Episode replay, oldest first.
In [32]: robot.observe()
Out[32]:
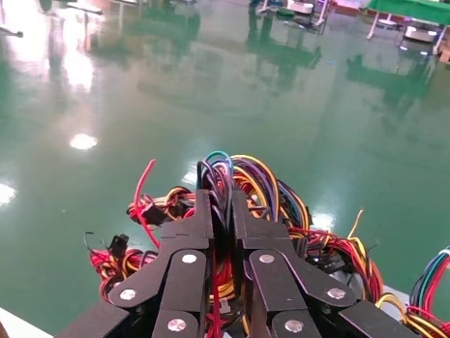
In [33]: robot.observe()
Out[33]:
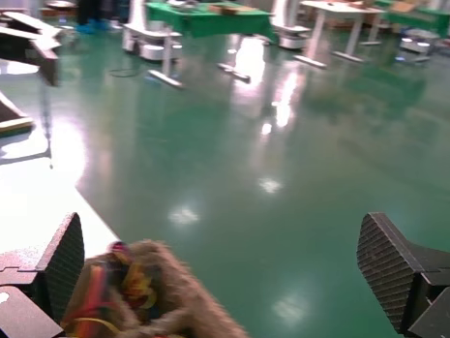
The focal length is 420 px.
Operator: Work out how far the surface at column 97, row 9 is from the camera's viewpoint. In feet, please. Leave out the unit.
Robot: 12.9
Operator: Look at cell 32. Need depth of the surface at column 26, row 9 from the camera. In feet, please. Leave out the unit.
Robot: 11.8
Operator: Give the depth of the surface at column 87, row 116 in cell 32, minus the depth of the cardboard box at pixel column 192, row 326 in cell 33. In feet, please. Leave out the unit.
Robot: 5.6
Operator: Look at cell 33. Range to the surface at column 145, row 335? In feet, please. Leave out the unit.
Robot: 1.4
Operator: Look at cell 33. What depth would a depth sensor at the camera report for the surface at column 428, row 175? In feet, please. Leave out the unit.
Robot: 7.8
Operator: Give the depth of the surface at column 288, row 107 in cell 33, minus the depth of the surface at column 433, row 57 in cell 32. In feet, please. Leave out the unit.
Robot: -2.5
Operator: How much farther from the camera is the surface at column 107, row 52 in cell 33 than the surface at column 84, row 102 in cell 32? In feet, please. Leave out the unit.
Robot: 4.7
